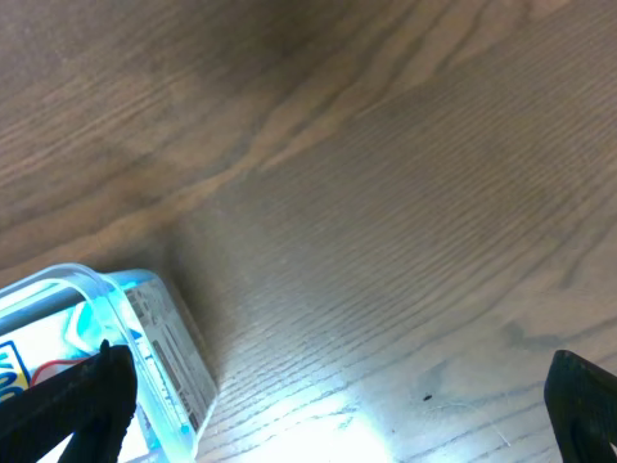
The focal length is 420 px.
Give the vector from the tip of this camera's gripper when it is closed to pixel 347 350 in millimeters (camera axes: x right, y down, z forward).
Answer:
(21, 50, 199)

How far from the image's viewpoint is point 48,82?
0.984 feet

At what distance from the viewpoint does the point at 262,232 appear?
295 millimetres

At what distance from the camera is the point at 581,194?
28.4 centimetres

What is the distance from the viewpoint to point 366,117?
290mm

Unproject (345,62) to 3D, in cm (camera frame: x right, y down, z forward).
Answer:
(2.6, -11.9, 29.0)

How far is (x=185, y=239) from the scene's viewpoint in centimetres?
29.8

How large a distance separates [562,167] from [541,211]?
0.035 metres

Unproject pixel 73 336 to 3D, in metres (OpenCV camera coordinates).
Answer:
(-0.143, 0.064, 0.266)

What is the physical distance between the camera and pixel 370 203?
29.1 cm

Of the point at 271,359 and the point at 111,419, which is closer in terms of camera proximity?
the point at 111,419

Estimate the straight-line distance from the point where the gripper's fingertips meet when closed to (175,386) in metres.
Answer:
0.153

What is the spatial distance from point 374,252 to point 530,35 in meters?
0.191

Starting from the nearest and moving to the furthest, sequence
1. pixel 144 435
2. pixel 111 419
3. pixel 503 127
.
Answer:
pixel 111 419
pixel 144 435
pixel 503 127

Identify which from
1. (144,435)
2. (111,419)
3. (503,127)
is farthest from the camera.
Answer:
(503,127)

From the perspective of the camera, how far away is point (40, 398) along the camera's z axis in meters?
0.071

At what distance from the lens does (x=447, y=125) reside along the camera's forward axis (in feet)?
0.944

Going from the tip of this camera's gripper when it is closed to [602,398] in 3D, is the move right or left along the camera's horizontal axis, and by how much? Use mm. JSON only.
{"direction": "right", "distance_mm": 47}

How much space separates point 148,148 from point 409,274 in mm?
202

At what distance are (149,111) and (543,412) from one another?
35.3 cm

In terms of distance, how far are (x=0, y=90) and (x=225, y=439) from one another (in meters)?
0.288

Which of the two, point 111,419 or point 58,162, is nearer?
point 111,419

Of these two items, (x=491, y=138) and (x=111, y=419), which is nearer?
(x=111, y=419)

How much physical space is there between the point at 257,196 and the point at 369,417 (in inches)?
6.91

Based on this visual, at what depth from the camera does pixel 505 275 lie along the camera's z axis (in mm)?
288

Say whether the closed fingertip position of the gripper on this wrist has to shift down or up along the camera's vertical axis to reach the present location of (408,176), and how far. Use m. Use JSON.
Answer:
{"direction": "up", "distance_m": 0.073}

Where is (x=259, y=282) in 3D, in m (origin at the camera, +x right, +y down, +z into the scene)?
(-0.034, 0.035, 0.296)
